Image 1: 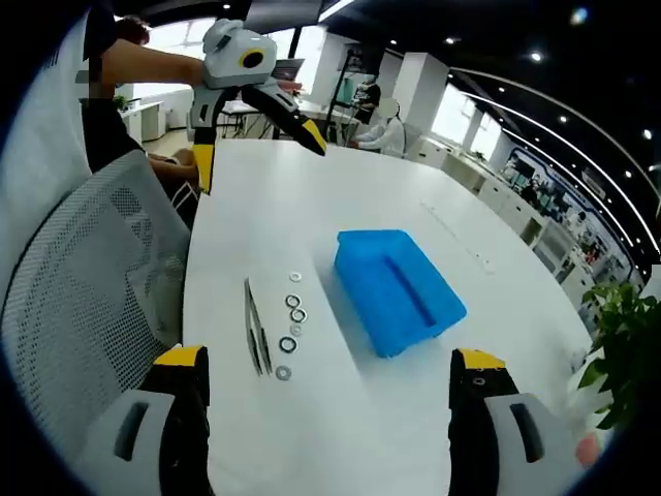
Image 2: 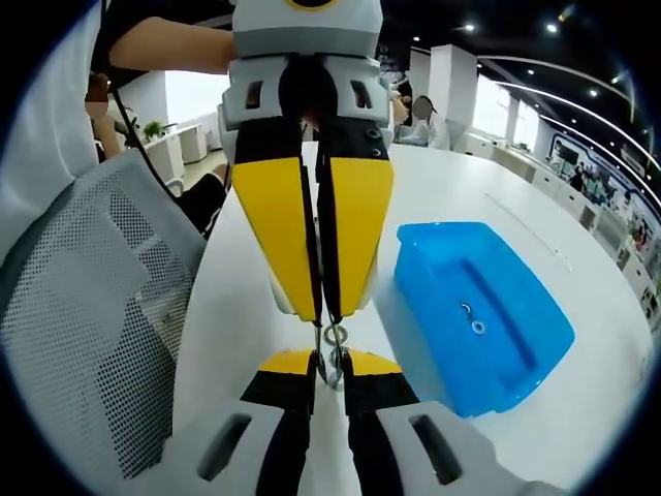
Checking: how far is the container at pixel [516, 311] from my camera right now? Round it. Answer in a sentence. Seen from the camera, the container at pixel [516, 311] lies at a depth of 6 inches.
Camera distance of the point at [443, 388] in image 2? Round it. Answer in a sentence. In camera coordinates, the point at [443, 388] in image 2 has a depth of 5 inches.
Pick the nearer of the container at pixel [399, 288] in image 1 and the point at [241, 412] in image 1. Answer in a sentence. Weighing the container at pixel [399, 288] in image 1 against the point at [241, 412] in image 1 for camera distance, the nearer is the point at [241, 412] in image 1.
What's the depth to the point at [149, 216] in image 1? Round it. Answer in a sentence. The point at [149, 216] in image 1 lies at roughly 9 inches from the camera.
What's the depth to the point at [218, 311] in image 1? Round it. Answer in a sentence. The camera sees the point at [218, 311] in image 1 at a depth of 8 inches.
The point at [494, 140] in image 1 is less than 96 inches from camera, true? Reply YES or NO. NO
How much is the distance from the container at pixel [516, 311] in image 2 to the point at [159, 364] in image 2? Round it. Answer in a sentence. Going straight from the container at pixel [516, 311] in image 2 to the point at [159, 364] in image 2 covers 14 inches.
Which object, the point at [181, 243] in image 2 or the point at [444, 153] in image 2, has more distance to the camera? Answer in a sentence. In terms of distance to the camera, between the point at [181, 243] in image 2 and the point at [444, 153] in image 2 the larger belongs to the point at [444, 153] in image 2.
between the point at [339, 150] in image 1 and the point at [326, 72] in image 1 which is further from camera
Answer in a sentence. As for the point at [339, 150] in image 1 and the point at [326, 72] in image 1, the farther away is the point at [326, 72] in image 1.
